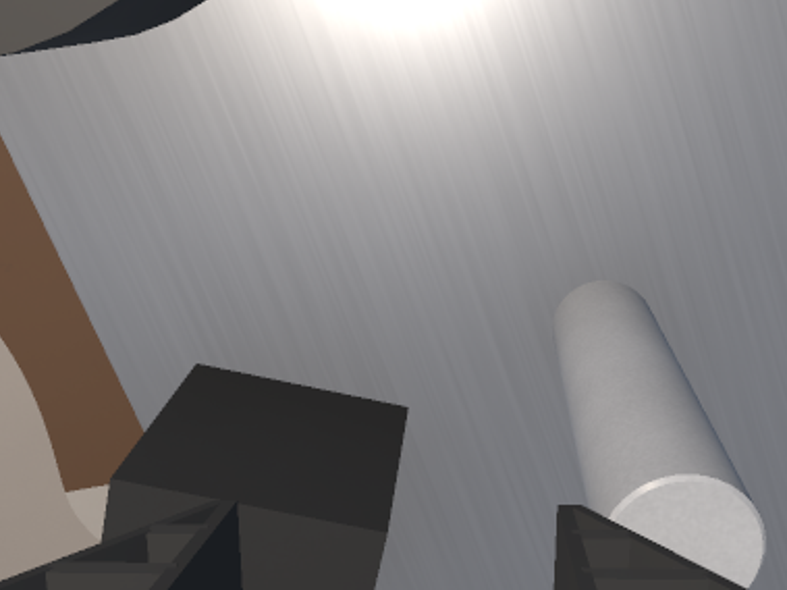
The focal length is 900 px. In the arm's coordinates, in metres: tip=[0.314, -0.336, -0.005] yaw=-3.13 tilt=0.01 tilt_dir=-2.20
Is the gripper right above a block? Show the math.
Block: at (277, 472)
Spot straight below the gripper: (429, 337)
Error right in the image ≈ -0.025 m
Error up in the image ≈ -0.012 m
Image right, in the arm's axes = (cos(yaw), sin(yaw)) = (cos(-3.13), sin(-3.13)) = (-1.000, -0.012)
Image up, in the arm's axes = (-sin(yaw), cos(yaw)) = (0.012, -1.000)
Move = error right * image right + error up * image up = -0.025 * (-1.000, -0.012) + (-0.012) * (0.012, -1.000) = (0.025, 0.012) m
Goal = tip + move = (0.314, -0.336) + (0.025, 0.012) = (0.339, -0.324) m
Length of the move = sqrt(0.025^2 + 0.012^2) = 0.028 m
Lined up (within 0.02 m)? 0.028 >= 0.02, so no
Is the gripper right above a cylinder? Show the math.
Cylinder: at (650, 435)
Spot straight below the gripper: (429, 337)
Error right in the image ≈ 0.035 m
Error up in the image ≈ 0.014 m, after correcting for the viewing angle (in raw pixels, the point is below the landing spot)
Image right, in the arm's axes = (cos(yaw), sin(yaw)) = (cos(-3.13), sin(-3.13)) = (-1.000, -0.012)
Image up, in the arm's axes = (-sin(yaw), cos(yaw)) = (0.012, -1.000)
Move = error right * image right + error up * image up = 0.035 * (-1.000, -0.012) + 0.014 * (0.012, -1.000) = (-0.035, -0.014) m
Goal = tip + move = (0.314, -0.336) + (-0.035, -0.014) = (0.279, -0.350) m
Length of the move = sqrt((-0.035)^2 + (-0.014)^2) = 0.038 m
Lined up (within 0.02 m)? 0.038 >= 0.02, so no
